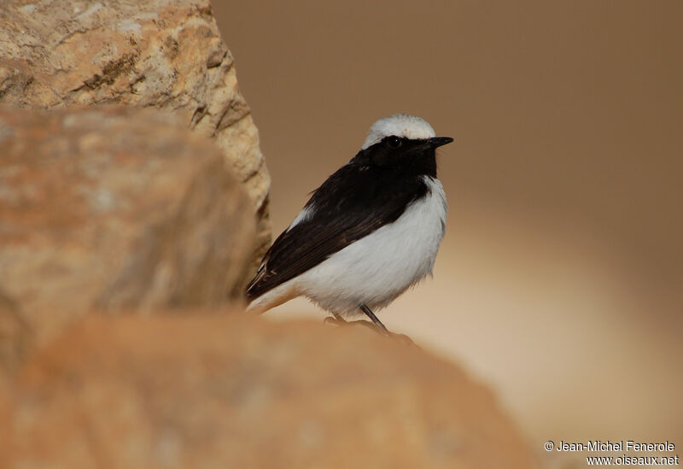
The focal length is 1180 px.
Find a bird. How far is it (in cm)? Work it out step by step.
Location: (362, 228)
Edge pixels: (261, 312), (442, 137)
Span in the image = sqrt((442 - 261)^2 + (312 - 137)^2) = 252 px
Physical span ≈ 12.2 cm
Distance = focal length * physical span / span in the image = 1180 * 12.2 / 252 = 57.1 cm
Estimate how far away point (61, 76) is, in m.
0.544
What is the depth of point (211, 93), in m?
0.582
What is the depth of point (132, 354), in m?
0.362
